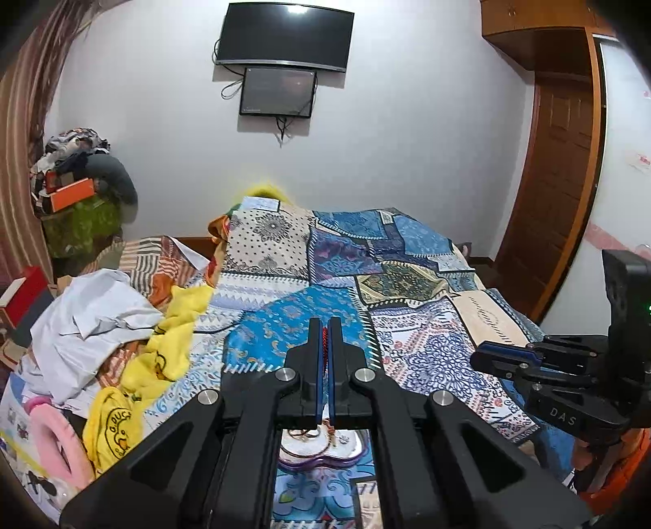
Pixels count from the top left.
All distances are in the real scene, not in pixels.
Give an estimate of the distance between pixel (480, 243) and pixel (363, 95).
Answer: Approximately 1.664 m
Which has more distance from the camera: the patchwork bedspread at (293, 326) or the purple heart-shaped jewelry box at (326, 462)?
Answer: The patchwork bedspread
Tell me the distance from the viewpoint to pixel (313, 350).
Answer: Approximately 0.096 m
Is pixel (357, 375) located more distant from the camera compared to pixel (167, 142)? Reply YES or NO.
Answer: NO
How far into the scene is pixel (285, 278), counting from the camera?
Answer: Approximately 0.603 m
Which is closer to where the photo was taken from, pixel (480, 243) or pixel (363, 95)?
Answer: Pixel (363, 95)
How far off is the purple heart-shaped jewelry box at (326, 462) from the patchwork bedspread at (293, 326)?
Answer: Approximately 0.218 m
